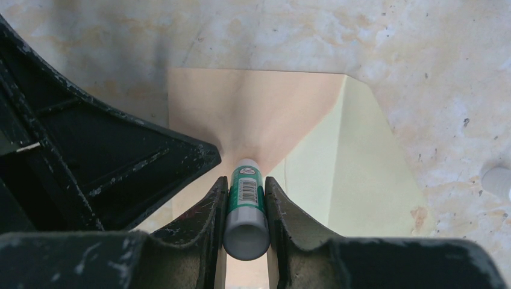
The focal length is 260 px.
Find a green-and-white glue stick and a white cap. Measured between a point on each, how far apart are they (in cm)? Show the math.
Green-and-white glue stick: at (246, 198), depth ≈ 12.1 cm
White cap: at (496, 180), depth ≈ 17.7 cm
Difference in the image plane ≈ 17.0 cm
Depth difference = 17.7 - 12.1 = 5.6 cm
Total distance = √(difference in the image plane² + depth difference²) = √(17.0² + 5.6²) = 17.9 cm
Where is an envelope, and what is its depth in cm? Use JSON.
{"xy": [241, 115], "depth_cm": 17.0}
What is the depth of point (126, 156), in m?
0.126
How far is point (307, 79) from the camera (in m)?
0.165
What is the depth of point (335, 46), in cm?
16.0
